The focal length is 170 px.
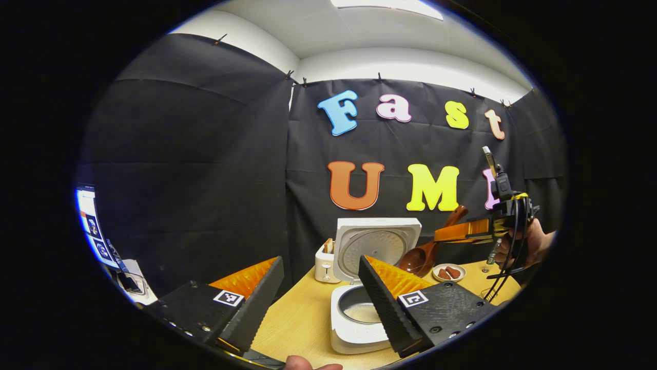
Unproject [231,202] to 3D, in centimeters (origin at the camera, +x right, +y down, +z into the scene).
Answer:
(-45.0, 8.4, 67.2)

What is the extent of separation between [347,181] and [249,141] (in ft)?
1.962

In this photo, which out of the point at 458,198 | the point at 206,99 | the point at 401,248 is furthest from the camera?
the point at 458,198

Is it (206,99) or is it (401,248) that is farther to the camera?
(206,99)

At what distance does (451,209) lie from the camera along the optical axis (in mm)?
778

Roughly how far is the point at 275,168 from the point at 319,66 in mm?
1102

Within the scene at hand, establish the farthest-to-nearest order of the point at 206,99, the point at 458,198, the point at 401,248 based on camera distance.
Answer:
1. the point at 458,198
2. the point at 206,99
3. the point at 401,248

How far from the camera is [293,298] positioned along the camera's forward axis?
0.493 metres

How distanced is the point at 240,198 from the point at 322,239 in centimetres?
55.3

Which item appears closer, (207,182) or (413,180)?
(207,182)

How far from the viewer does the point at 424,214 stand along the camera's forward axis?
83.7 cm

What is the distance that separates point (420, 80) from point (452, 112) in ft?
1.229

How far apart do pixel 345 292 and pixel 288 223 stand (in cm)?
70.8

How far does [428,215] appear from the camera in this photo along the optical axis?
2.723 ft

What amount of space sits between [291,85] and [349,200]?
1.001m

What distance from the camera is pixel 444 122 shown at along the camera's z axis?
0.791m

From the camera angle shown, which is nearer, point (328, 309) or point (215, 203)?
point (328, 309)

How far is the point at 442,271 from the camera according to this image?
58.3 cm

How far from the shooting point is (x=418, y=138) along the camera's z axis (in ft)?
2.795

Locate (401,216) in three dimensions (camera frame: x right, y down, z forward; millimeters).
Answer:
(430, 196, 874)

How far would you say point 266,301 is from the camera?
84 mm

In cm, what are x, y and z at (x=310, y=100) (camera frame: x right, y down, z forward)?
(-12.4, -69.1, 100.6)

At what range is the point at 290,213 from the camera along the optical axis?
1004 mm
